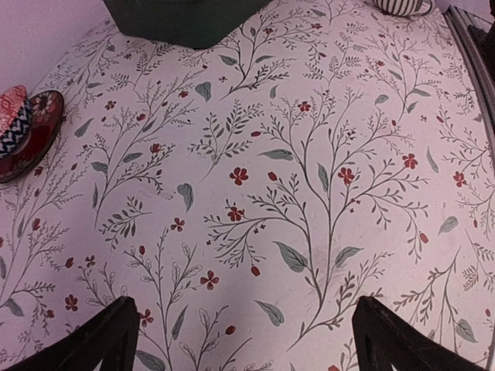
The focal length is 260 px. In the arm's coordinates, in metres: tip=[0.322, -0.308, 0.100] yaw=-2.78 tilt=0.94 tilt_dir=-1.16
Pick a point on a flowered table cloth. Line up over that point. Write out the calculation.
Flowered table cloth: pixel (258, 181)
Spot straight below the gripper: (256, 312)
Gap right in the picture ~ 0.004 m
Gap up in the picture ~ 0.109 m
Picture right, in the arm's axes = (cos(yaw), sin(yaw)) = (cos(-2.78), sin(-2.78)) = (-0.935, -0.354)
Picture up, in the arm's axes = (-sin(yaw), cos(yaw)) = (0.354, -0.935)
Move = gap right * picture right + gap up * picture up = 0.004 * (-0.935, -0.354) + 0.109 * (0.354, -0.935) = (0.035, -0.103) m
Goal = tip + move = (0.322, -0.308) + (0.035, -0.103) = (0.357, -0.411) m
Distance to move = sqrt(0.035**2 + (-0.103)**2) = 0.109 m
Lined up already (within 0.02 m)? 0.109 >= 0.02, so no
